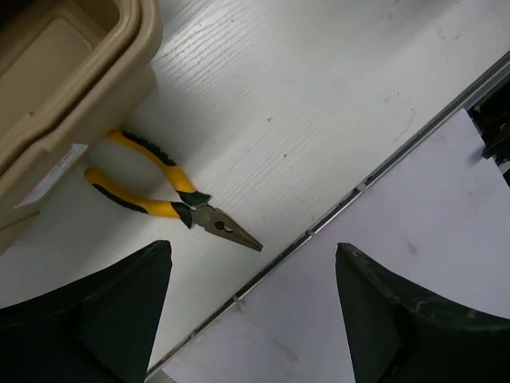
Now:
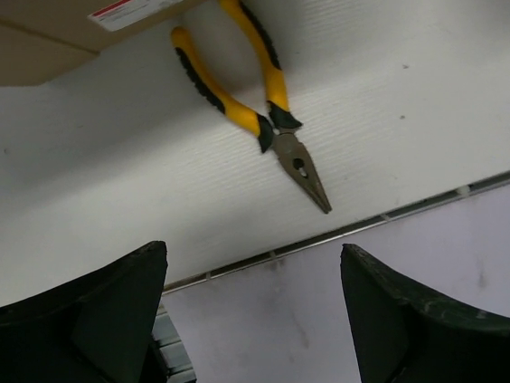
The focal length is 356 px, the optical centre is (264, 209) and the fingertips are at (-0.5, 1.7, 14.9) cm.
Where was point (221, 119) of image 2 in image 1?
[147, 218]
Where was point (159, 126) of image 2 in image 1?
[104, 242]
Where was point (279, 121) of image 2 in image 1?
[191, 201]
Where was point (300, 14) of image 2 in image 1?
[171, 116]
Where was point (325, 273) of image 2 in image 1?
[283, 297]
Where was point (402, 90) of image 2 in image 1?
[276, 136]
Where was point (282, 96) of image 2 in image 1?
[185, 182]
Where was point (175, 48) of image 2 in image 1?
[92, 184]
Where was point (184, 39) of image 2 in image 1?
[95, 175]
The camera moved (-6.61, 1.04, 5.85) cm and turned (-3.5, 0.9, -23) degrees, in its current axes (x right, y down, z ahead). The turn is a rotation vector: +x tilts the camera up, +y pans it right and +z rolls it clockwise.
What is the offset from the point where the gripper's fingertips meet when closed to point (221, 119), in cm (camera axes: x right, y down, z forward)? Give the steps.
In image 1: (147, 218)
Lens distortion: small
Without the rotation = (147, 218) rotated by (3.5, -0.9, 23) degrees = (151, 149)
Shift in x = 151 - 221 = -70 px
Pixels from centre = 151 - 264 = -113 px
Depth = (focal length * move right - pixels from centre * move ahead) / shift = (356 * (-6.61) - (-113) * 5.85) / (-70) = (-2353.16 - (-661.05)) / (-70) = -1692.11 / (-70) = 24.2 cm
Right of the camera = (x - centre x) * depth / focal length = (221 - 264) * 24.2 / 356 = -2.9 cm
Down from the camera = (y - centre y) * depth / focal length = (119 - 209) * 24.2 / 356 = -6.1 cm
From the fingertips = (right, down, depth) - fingertips = (-2.9, -6.1, 24.2) - (-0.5, 1.7, 14.9) = (-2.4, -7.8, 9.3) cm
Between the fingers? no
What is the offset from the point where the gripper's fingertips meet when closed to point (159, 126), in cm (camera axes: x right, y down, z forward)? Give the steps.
In image 1: (104, 242)
Lens distortion: small
Without the rotation = (104, 242) rotated by (3.5, -0.9, 23) degrees = (101, 154)
Shift in x = 101 - 159 = -58 px
Pixels from centre = 101 - 264 = -163 px
Depth = (focal length * move right - pixels from centre * move ahead) / shift = (356 * (-6.61) - (-163) * 5.85) / (-58) = (-2353.16 - (-953.55)) / (-58) = -1399.61 / (-58) = 24.1 cm
Right of the camera = (x - centre x) * depth / focal length = (159 - 264) * 24.1 / 356 = -7.1 cm
Down from the camera = (y - centre y) * depth / focal length = (126 - 209) * 24.1 / 356 = -5.6 cm
From the fingertips = (right, down, depth) - fingertips = (-7.1, -5.6, 24.1) - (-0.5, 1.7, 14.9) = (-6.6, -7.3, 9.2) cm
Between the fingers? no
